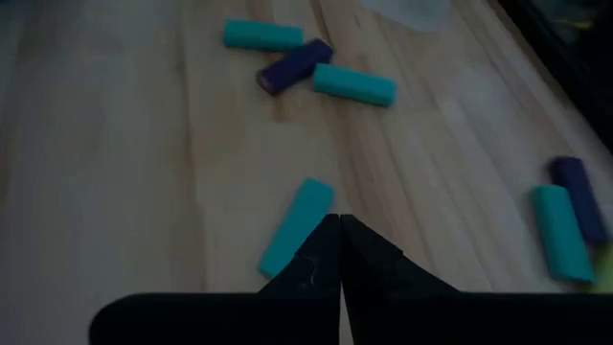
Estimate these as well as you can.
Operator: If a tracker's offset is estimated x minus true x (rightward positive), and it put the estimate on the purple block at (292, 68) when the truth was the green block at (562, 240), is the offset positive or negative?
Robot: negative
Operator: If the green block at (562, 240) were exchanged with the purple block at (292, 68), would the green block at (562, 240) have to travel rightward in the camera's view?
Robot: no
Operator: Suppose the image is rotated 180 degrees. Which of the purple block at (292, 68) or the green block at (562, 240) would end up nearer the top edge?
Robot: the green block
